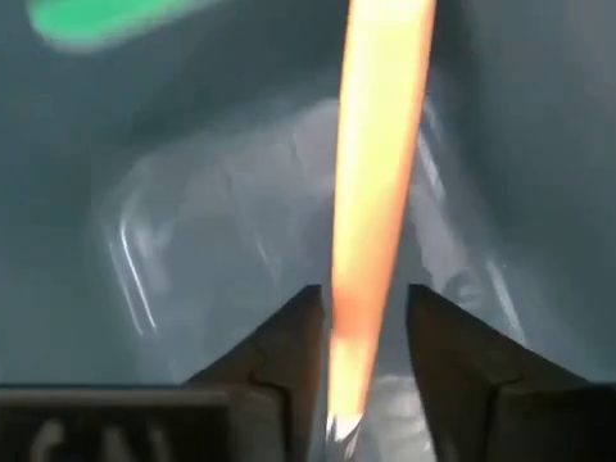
1. how far between the spot at (522, 309) and the spot at (180, 307)
[cm]
11.2 centimeters
2. Find an orange-handled utensil and give the pixel.
(375, 168)
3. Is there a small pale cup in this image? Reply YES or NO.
NO
